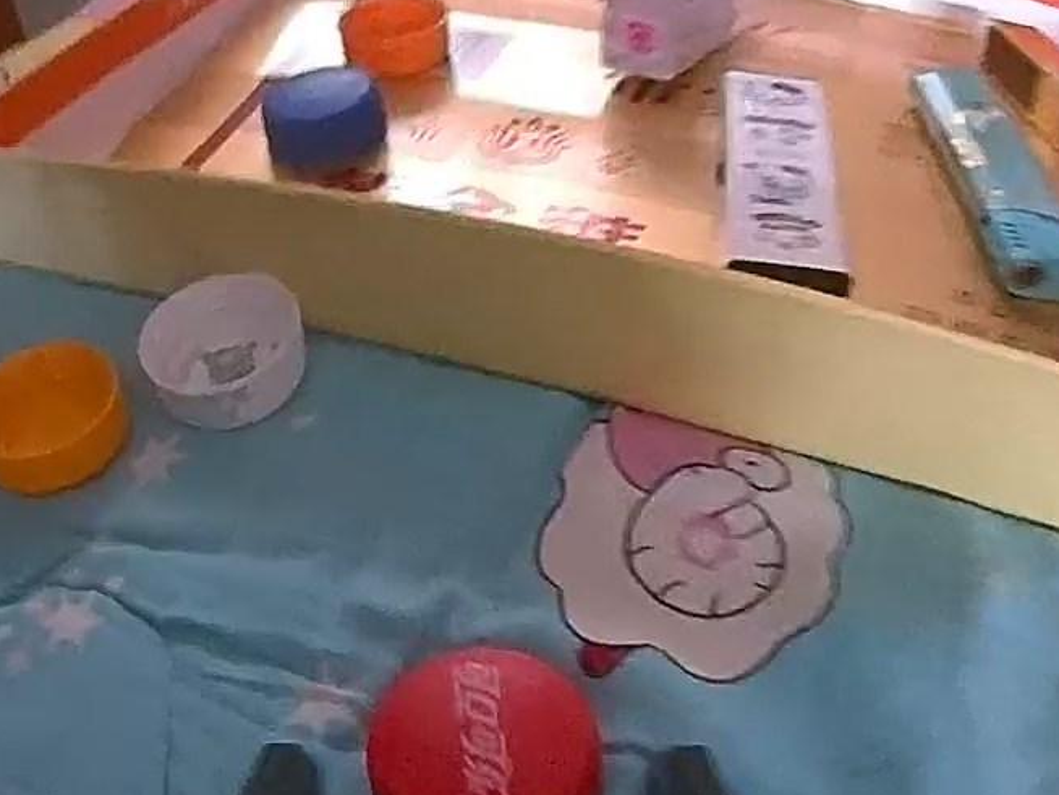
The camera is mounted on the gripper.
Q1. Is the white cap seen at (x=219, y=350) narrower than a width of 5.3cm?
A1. yes

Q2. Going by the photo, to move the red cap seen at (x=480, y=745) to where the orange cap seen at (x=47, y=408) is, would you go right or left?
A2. left

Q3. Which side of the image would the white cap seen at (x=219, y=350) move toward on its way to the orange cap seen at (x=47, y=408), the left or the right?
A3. left

